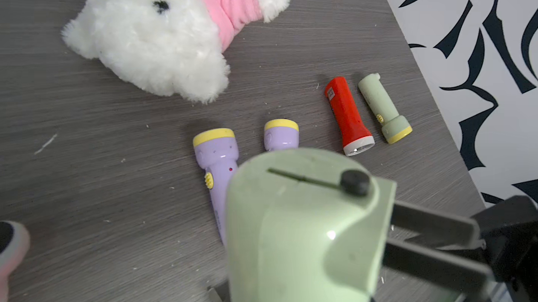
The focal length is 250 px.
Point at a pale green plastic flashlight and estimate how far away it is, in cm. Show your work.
Location: (396, 129)
Edge pixels: (364, 77), (401, 138)
Apparent size = √((401 - 364)² + (138 - 77)²) = 71 px
Physical size ≈ 12.2 cm
Distance = focal length · physical size / apparent size = 250 · 12.2 / 71 = 43.0 cm
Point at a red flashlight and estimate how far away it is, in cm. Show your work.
Location: (359, 141)
Edge pixels: (329, 82), (361, 151)
Apparent size = √((361 - 329)² + (151 - 82)²) = 76 px
Physical size ≈ 12.0 cm
Distance = focal length · physical size / apparent size = 250 · 12.0 / 76 = 39.5 cm
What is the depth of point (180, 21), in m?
0.23
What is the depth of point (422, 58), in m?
0.68
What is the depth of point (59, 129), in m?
0.24
